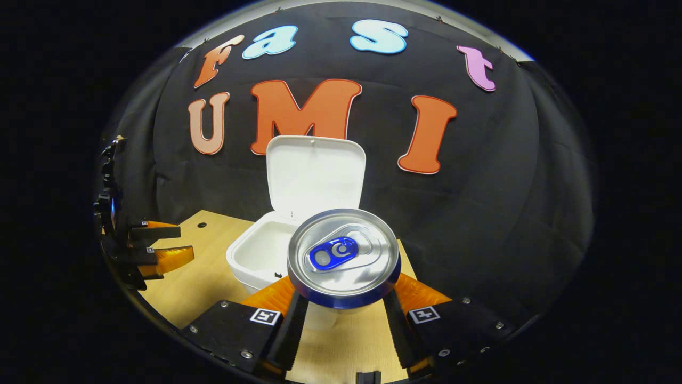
Is the spot at pixel (364, 133) or is the spot at pixel (465, 220) the farther one from the camera? Use a full sentence. Answer: Between the spot at pixel (364, 133) and the spot at pixel (465, 220), the more distant from the lens is the spot at pixel (465, 220).
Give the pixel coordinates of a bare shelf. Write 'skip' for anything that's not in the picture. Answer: skip
What is the distance between the camera and the pop can? Use a full sentence. Write 'skip' for anything that's not in the picture. Answer: The range from the camera to the pop can is 87 millimetres.
